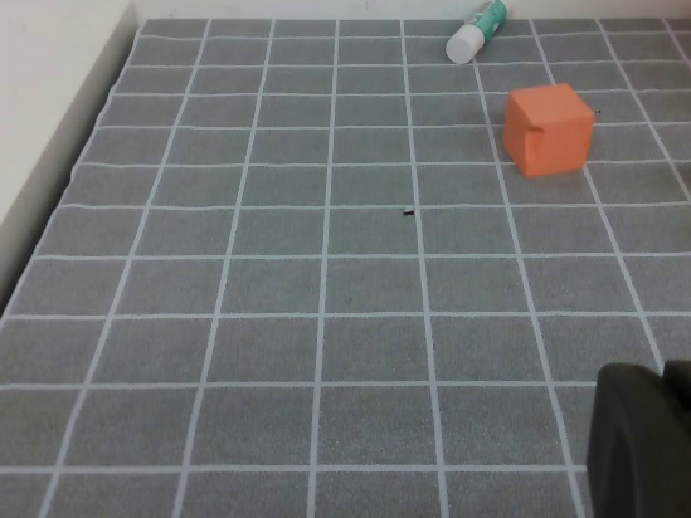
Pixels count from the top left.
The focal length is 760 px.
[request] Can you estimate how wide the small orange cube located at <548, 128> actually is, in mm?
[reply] Around 52 millimetres
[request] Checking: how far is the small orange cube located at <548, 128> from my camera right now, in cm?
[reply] Around 41.8 centimetres
